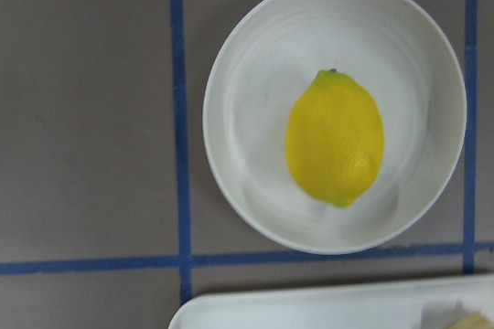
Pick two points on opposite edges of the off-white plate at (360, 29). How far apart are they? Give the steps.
Actual size ~ 19.7 cm
Opposite edges: (203, 118), (465, 118)
Apparent size = 465 - 203 = 262 px
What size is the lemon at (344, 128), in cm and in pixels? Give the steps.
Actual size ~ 7.6 cm
Opposite edges: (301, 187), (370, 94)
Apparent size = sqrt((370 - 301)**2 + (187 - 94)**2) = 116 px
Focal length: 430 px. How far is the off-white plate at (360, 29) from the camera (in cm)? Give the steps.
Depth = focal length * actual size / apparent size = 430 * 19.7 / 262 = 32.3 cm
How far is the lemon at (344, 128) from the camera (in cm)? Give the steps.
Depth = focal length * actual size / apparent size = 430 * 7.6 / 116 = 28.2 cm
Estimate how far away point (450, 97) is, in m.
0.322
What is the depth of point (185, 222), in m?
0.339
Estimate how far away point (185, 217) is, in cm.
33.9
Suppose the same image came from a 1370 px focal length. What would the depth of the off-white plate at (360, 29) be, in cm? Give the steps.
Depth = focal length * actual size / apparent size = 1370 * 19.7 / 262 = 103.0 cm
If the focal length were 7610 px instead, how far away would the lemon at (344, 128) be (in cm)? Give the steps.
Depth = focal length * actual size / apparent size = 7610 * 7.6 / 116 = 498.6 cm
